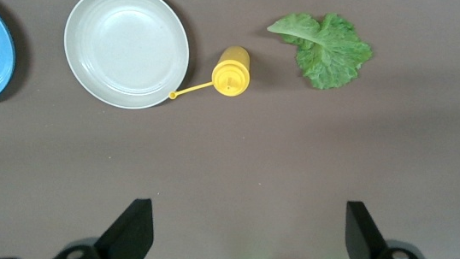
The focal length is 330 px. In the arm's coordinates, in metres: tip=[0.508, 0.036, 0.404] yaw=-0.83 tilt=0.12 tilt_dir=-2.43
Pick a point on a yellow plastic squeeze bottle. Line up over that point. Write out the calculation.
Yellow plastic squeeze bottle: at (231, 78)
Spot straight below the gripper: (265, 68)
Offset right in the image ≈ -0.040 m
Offset up in the image ≈ 0.015 m, after correcting for the viewing angle (in raw pixels, the point is below the landing spot)
Image right, in the arm's axes = (cos(yaw), sin(yaw)) = (cos(-0.83), sin(-0.83)) = (0.675, -0.738)
Image up, in the arm's axes = (-sin(yaw), cos(yaw)) = (0.738, 0.675)
Move = offset right × image right + offset up × image up = -0.040 × (0.675, -0.738) + 0.015 × (0.738, 0.675) = (-0.016, 0.040) m
New position = tip + move = (0.508, 0.036) + (-0.016, 0.040) = (0.492, 0.076) m
Distance to move = √((-0.016)² + 0.040²) = 0.043 m
Lined up before moving (within 0.02 m)? 0.043 ≥ 0.02, so no
